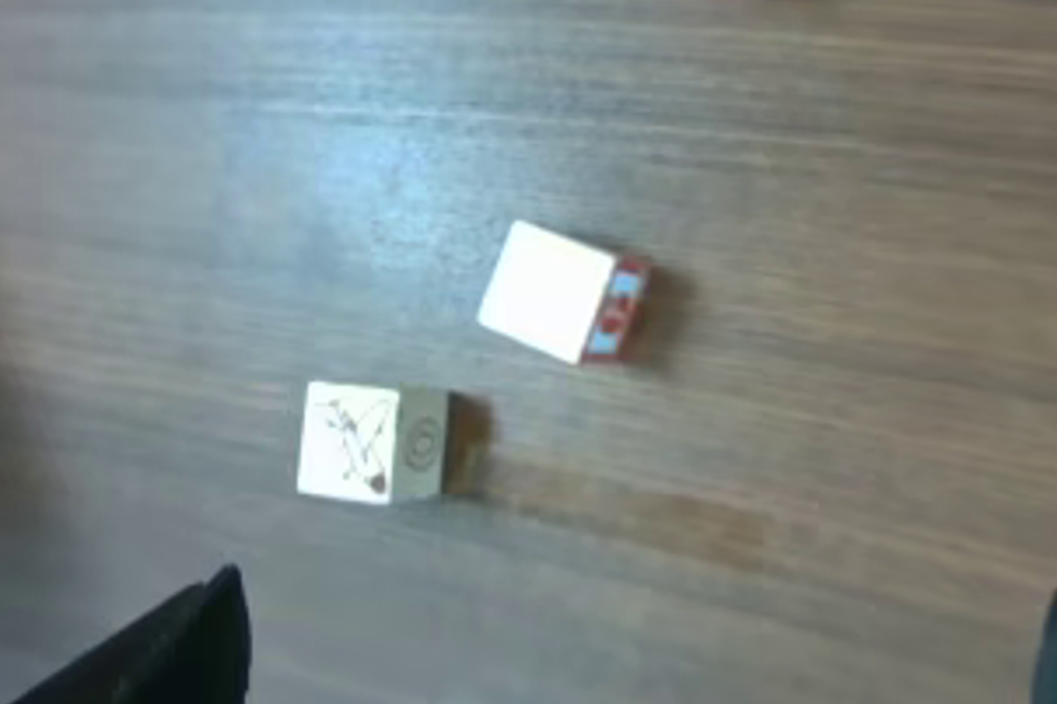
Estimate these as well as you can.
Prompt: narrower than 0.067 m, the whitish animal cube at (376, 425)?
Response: yes

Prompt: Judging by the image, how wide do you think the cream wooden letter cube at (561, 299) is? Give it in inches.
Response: 1.5 in

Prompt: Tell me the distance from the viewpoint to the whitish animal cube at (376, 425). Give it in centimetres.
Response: 30.2 cm

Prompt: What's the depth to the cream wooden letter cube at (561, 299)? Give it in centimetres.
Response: 29.1 cm

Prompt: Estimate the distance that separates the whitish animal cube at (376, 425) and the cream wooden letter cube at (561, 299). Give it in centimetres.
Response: 6.2 cm

